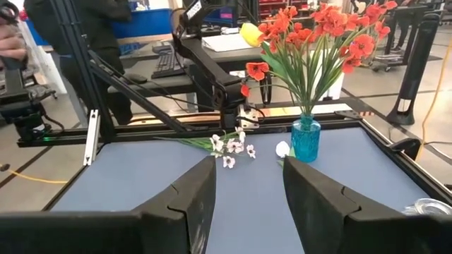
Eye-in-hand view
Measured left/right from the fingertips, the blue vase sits 157 mm to the right.
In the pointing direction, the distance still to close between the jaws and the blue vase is 375 mm.
